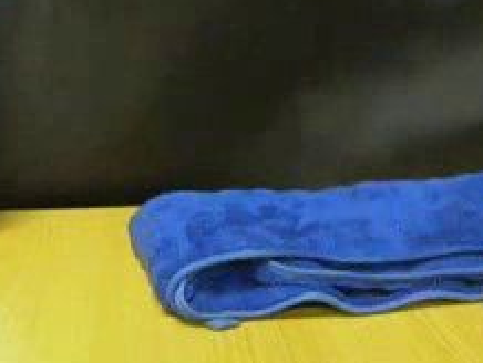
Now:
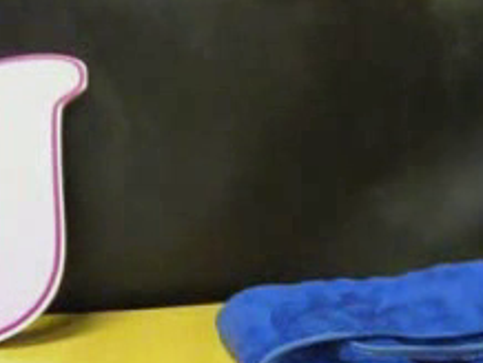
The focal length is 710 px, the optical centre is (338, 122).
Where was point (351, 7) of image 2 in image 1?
out of view
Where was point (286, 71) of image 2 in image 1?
out of view
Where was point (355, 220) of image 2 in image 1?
[277, 129]
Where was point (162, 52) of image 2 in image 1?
out of view
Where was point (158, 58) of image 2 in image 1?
out of view
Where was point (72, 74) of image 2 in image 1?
out of view
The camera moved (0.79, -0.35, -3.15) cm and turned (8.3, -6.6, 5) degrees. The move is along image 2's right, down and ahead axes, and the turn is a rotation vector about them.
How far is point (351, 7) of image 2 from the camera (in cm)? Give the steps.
Match in image 1: out of view, so can't triangulate
Depth ≈ 67.4 cm
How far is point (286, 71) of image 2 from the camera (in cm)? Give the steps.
Match in image 1: out of view, so can't triangulate
Depth ≈ 68.0 cm
